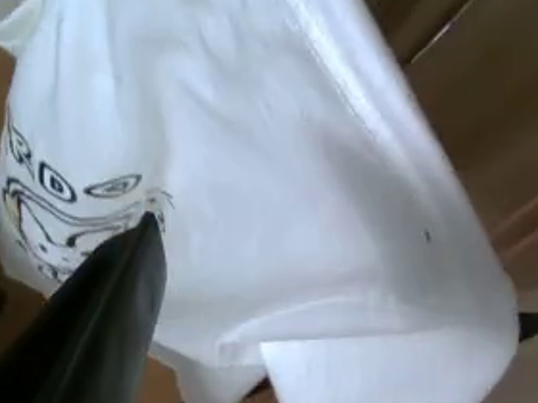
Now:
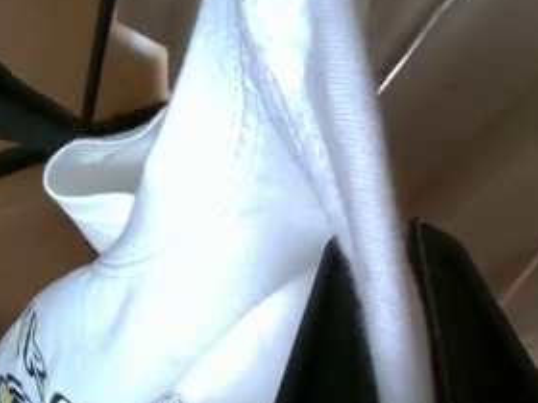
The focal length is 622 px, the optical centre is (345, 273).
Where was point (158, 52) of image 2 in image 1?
out of view
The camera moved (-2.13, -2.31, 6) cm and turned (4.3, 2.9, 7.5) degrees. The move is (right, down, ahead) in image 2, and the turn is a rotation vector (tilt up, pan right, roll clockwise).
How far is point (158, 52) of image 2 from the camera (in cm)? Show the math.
Same point in image 1: out of view, so can't triangulate
Depth by eye ≈ 138.8 cm
